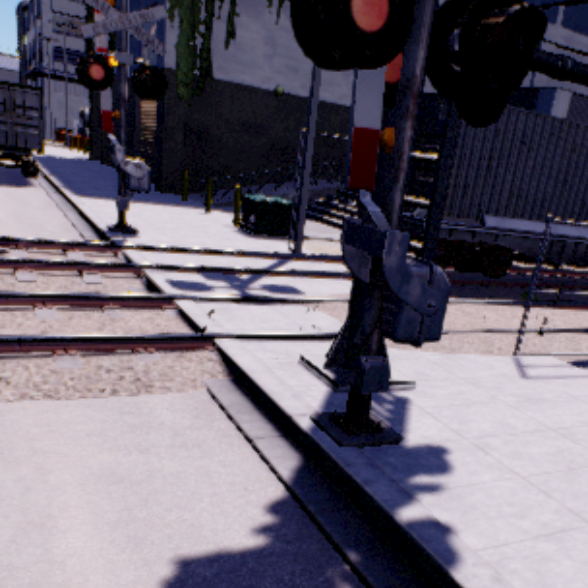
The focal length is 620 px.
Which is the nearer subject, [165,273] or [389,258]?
[389,258]

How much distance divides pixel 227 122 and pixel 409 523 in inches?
1101

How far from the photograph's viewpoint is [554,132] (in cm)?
1544

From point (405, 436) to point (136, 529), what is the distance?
2741 mm

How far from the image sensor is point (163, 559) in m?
4.07

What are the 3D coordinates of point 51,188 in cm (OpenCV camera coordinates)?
(-941, -383, 2660)

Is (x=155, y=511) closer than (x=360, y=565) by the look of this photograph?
No

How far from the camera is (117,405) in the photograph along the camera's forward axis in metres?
6.58

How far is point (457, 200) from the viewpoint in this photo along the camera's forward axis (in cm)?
1483

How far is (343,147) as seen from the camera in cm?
3303

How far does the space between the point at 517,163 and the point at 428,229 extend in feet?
30.7

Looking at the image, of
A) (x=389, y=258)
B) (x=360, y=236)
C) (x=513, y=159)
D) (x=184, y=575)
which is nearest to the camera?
(x=184, y=575)

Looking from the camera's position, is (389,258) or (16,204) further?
(16,204)

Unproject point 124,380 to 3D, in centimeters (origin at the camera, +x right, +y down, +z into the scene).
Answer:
(-190, 101, 715)

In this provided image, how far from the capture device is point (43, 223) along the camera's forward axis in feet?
59.3

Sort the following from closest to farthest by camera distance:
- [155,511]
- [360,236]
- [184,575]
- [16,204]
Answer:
[184,575]
[155,511]
[360,236]
[16,204]

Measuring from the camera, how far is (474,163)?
14781 mm

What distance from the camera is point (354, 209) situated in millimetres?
26290

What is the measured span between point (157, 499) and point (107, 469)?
2.17ft

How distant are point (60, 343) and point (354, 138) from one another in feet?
14.3

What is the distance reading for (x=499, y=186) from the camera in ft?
49.9

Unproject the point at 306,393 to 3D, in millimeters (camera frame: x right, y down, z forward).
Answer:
(146, 1124, 6795)

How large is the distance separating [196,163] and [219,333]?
2302 cm
